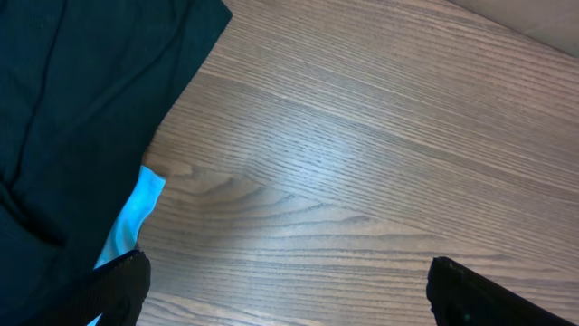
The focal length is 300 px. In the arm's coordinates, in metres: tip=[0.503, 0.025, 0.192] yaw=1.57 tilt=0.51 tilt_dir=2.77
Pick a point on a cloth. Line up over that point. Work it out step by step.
Cloth: pixel (103, 57)
Where the gripper would land: (249, 200)
Gap right in the picture ≈ -0.126 m
Gap up in the picture ≈ 0.124 m
Picture right, in the arm's axes = (cos(yaw), sin(yaw)) = (cos(1.57), sin(1.57)) = (0.001, 1.000)
Picture up, in the arm's axes = (-sin(yaw), cos(yaw)) = (-1.000, 0.001)
Move = gap right × picture right + gap up × picture up = -0.126 × (0.001, 1.000) + 0.124 × (-1.000, 0.001) = (-0.124, -0.126) m
Target = tip + move = (0.503, 0.025) + (-0.124, -0.126) = (0.379, -0.101) m
Length of the move = √((-0.124)² + (-0.126)²) = 0.177 m
Already lined up (within 0.02 m)? 0.177 ≥ 0.02, so no
